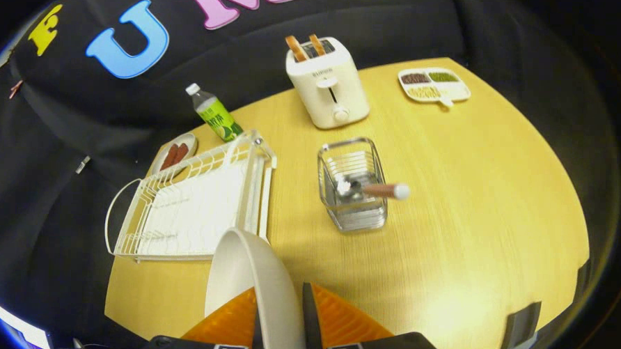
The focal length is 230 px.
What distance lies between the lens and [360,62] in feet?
2.279

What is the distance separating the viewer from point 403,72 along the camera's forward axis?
51.6cm

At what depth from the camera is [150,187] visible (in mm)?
584

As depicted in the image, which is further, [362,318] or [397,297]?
[397,297]

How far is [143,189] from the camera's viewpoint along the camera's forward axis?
0.538 meters

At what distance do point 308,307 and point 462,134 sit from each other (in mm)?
427

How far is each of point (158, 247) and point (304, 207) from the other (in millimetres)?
388

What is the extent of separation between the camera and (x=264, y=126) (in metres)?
0.592

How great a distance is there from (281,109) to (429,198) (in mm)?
475

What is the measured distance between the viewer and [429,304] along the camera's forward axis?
0.213 m

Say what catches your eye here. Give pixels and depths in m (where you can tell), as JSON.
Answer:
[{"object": "white dish rack", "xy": [192, 203], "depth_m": 0.482}, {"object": "toaster", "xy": [328, 85], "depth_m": 0.376}, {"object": "divided tray", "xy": [434, 85], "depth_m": 0.445}, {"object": "plate", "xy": [255, 283]}, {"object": "bottle", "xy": [213, 115], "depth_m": 0.490}, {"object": "bench", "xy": [464, 249], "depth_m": 0.242}]

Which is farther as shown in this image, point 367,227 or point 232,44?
point 232,44

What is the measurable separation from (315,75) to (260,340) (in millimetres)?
417

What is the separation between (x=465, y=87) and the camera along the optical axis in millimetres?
413

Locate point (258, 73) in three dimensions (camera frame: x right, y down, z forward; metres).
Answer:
(-0.166, -0.399, 0.695)

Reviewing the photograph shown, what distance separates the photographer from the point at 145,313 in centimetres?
32.6

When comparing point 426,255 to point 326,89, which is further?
point 326,89

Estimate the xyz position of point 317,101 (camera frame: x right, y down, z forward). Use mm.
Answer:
(15, -162, 420)
